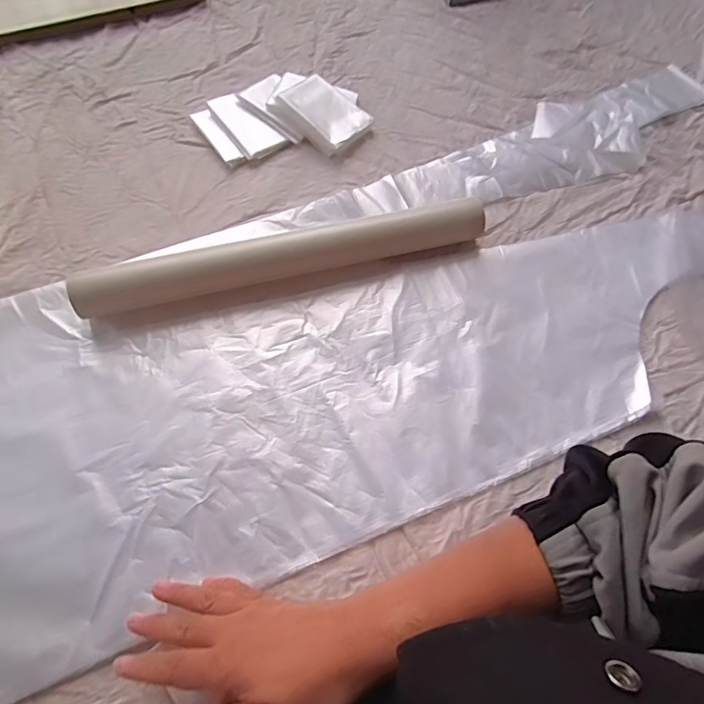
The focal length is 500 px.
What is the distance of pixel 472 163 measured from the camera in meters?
0.509

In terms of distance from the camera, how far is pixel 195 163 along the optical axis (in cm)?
50.8

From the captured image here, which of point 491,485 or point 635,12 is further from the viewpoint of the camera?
point 635,12

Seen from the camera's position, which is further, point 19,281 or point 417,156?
point 417,156

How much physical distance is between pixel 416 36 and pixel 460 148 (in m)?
0.186

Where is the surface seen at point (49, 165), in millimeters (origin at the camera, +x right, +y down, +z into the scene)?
(-304, -188, 499)

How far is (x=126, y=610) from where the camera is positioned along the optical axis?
341mm

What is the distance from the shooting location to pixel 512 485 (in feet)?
1.272

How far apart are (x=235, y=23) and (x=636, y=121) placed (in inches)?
18.60

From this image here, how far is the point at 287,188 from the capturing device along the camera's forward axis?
0.502 metres

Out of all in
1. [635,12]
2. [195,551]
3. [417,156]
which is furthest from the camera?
[635,12]

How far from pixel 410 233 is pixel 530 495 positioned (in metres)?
0.247

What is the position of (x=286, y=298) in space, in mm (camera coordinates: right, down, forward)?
(-60, -49, 454)

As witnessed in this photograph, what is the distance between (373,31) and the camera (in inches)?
23.71

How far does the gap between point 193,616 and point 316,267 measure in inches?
11.67

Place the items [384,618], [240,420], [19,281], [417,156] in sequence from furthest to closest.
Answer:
[417,156] > [19,281] > [240,420] > [384,618]

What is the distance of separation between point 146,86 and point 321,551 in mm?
522

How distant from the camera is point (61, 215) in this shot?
1.567 feet

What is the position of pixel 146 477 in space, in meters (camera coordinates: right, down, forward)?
(-0.157, 0.096, 0.379)

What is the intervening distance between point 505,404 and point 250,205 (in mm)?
304

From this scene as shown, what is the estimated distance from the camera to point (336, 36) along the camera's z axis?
0.595 m

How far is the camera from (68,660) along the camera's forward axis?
0.329 m

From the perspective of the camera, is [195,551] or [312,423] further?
[312,423]
